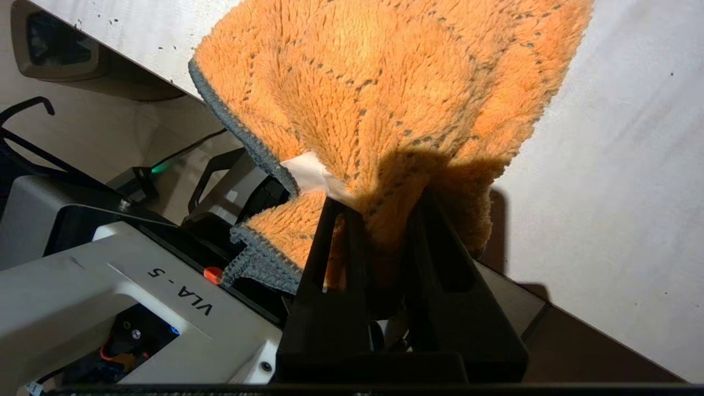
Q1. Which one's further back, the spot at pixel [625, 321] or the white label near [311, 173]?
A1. The spot at pixel [625, 321], I'd say.

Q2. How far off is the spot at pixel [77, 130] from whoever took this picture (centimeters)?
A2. Looks like 104.5 cm.

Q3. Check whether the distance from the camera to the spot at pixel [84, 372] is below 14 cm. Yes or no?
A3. No.

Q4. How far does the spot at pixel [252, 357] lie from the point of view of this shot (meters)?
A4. The spot at pixel [252, 357] sits about 0.273 m away.

